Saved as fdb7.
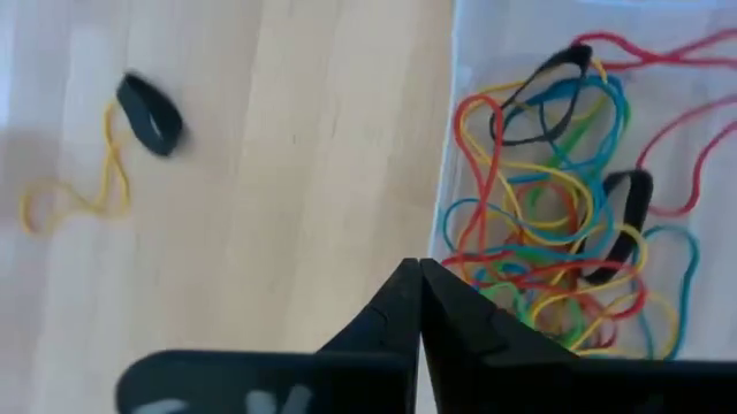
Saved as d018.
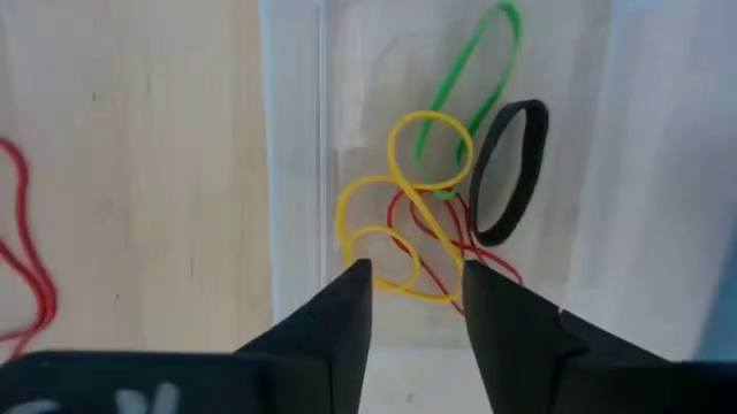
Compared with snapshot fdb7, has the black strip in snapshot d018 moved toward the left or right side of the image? Right
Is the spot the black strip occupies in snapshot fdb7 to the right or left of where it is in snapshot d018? Left
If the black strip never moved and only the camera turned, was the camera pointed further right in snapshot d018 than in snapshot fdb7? No
